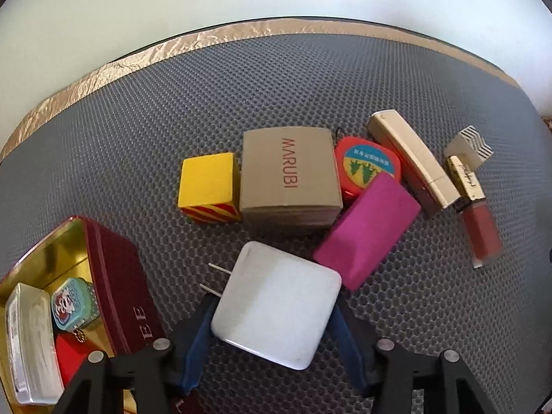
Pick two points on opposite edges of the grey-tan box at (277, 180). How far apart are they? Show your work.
Real span: about 4.3 cm
Edges: (241, 180), (337, 180)
Span in pixels = 337 - 241 = 96 px
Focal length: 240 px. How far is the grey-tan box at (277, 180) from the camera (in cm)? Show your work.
Distance from the camera = focal length * real span / span in pixels = 240 * 4.3 / 96 = 10.8 cm
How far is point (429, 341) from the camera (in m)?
0.115
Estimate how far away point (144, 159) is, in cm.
15.9
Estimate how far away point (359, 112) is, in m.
0.165
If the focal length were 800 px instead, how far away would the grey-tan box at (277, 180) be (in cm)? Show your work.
Distance from the camera = focal length * real span / span in pixels = 800 * 4.3 / 96 = 35.8 cm
